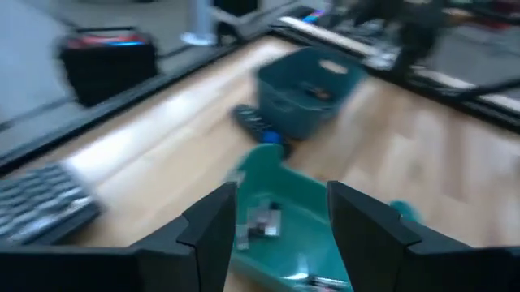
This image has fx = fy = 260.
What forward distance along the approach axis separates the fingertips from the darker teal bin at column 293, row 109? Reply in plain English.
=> Along the gripper's pointing direction, the darker teal bin at column 293, row 109 lies ahead of the fingertips by 12.0in.
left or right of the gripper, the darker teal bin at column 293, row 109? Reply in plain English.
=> From the hand's current position, the darker teal bin at column 293, row 109 is to the right.
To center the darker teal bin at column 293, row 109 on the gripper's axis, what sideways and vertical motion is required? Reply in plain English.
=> Aligning the claw with the darker teal bin at column 293, row 109 in the gripper's frame takes 1.5in right and 1.1in down.
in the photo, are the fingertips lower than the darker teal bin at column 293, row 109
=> Yes.
